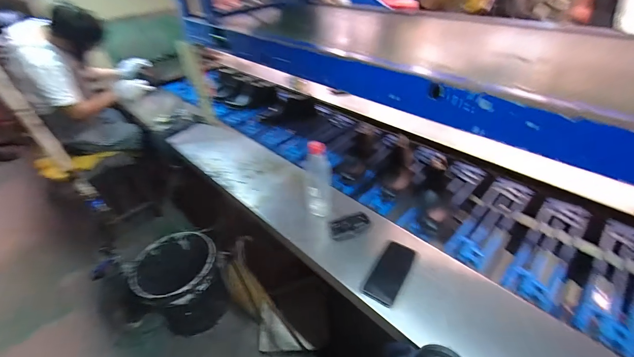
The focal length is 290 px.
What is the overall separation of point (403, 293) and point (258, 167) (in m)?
0.67

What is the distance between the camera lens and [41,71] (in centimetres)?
129.3

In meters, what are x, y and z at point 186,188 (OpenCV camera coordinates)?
(-0.629, 0.048, 1.403)

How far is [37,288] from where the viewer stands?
63.34 inches

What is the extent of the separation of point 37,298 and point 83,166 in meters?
0.78

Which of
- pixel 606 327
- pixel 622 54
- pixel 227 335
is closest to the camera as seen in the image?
pixel 606 327

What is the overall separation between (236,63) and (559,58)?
173.6 cm

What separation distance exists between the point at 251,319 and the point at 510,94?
1266mm

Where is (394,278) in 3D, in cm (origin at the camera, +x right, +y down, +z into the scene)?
(19.5, 25.1, 72.9)

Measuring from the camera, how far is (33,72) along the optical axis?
128.3 cm

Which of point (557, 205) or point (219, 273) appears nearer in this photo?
point (557, 205)

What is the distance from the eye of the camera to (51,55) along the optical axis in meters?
1.33

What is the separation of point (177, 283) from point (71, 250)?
0.97m

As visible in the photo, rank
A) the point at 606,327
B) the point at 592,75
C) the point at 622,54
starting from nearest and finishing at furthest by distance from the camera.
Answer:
the point at 606,327, the point at 622,54, the point at 592,75

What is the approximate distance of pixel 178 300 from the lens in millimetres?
1089

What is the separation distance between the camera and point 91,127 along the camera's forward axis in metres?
1.65

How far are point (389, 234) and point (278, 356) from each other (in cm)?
83.4

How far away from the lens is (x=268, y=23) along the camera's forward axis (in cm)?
137.0

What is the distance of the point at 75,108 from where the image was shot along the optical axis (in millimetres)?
1410

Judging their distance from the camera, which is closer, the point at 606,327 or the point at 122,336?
the point at 606,327

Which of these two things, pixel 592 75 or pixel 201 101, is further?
pixel 201 101

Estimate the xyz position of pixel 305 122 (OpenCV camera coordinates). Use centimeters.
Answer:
(-5.8, -27.1, 140.6)

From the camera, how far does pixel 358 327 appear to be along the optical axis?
1247 mm
